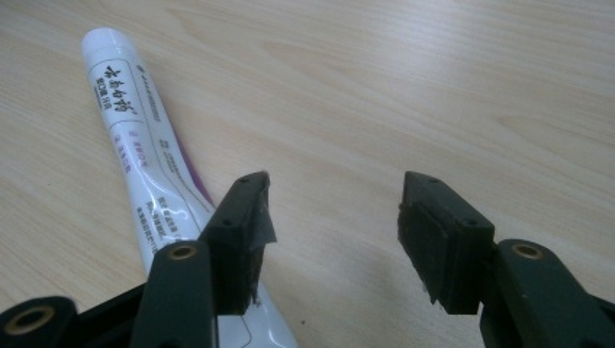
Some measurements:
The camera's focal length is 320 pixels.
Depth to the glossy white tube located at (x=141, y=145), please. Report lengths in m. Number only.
0.134
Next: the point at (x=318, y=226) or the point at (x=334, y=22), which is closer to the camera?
point at (x=318, y=226)
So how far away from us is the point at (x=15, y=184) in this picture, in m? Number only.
0.160
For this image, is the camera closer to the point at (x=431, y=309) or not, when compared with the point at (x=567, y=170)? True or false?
True
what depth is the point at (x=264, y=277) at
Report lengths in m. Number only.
0.131
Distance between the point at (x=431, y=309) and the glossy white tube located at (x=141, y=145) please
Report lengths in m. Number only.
0.136
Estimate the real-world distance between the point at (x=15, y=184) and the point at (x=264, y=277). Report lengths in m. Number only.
0.140
